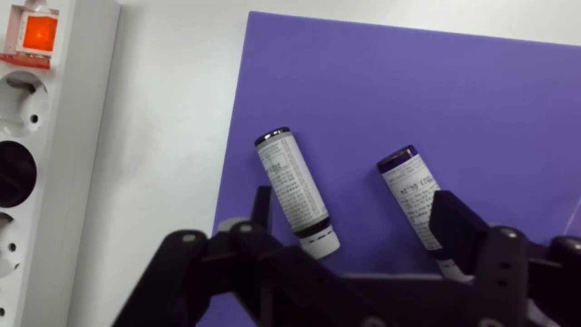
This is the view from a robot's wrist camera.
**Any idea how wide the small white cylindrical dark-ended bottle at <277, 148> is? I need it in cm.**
2.3cm

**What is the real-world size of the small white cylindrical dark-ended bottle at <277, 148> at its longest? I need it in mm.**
79mm

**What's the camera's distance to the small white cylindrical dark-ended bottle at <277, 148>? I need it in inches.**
7.6in

